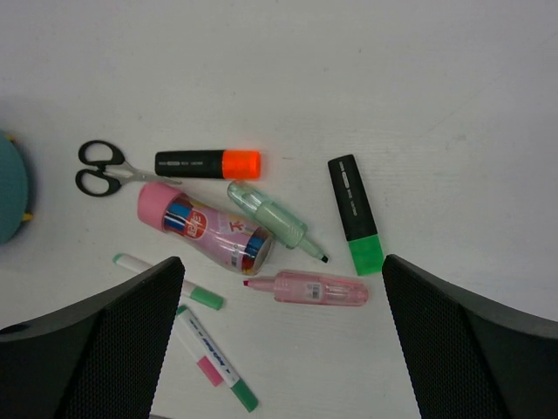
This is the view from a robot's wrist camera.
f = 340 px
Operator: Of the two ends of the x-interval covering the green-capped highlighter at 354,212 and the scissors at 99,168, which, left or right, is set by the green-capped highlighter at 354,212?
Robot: right
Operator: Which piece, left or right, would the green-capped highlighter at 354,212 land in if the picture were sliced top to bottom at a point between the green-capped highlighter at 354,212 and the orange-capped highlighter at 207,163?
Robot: right
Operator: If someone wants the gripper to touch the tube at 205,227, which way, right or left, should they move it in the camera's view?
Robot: left
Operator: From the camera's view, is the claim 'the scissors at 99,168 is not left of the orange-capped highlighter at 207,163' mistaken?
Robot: yes
